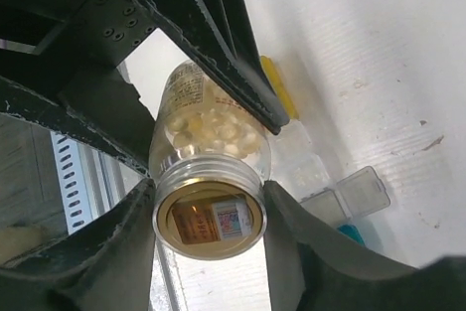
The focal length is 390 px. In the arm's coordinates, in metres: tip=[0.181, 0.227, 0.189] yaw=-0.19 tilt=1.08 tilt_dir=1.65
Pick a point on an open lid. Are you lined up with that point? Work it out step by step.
Open lid: pixel (363, 191)
Spot straight below the gripper: (307, 191)
Gap right in the image ≈ 0.041 m
Gap up in the image ≈ -0.001 m
Image right, in the arm's axes = (cos(yaw), sin(yaw)) = (cos(-0.19), sin(-0.19)) = (0.982, -0.189)
Image up, in the arm's axes = (-sin(yaw), cos(yaw)) = (0.189, 0.982)
Move = gap right · image right + gap up · image up = 0.041 · (0.982, -0.189) + (-0.001) · (0.189, 0.982) = (0.040, -0.009) m
Goal = tip + move = (0.181, 0.227) + (0.040, -0.009) = (0.221, 0.218) m
Length of the move = √(0.040² + (-0.009)²) = 0.041 m
Lined up (within 0.02 m)? 0.041 ≥ 0.02, so no
